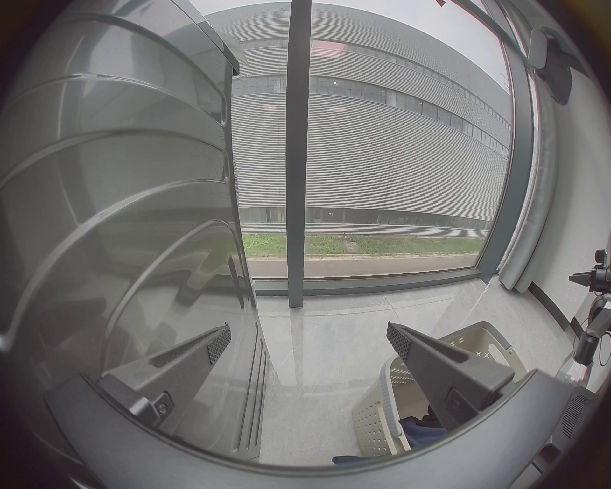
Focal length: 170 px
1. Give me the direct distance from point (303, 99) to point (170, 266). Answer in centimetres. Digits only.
54.4
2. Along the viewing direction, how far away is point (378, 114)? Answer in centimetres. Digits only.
54.3
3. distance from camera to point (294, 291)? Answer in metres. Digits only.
0.739
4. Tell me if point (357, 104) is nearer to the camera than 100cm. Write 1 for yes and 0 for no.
1
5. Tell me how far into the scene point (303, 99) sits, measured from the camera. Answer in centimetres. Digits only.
39.8
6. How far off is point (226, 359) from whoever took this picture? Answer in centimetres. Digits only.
20.7
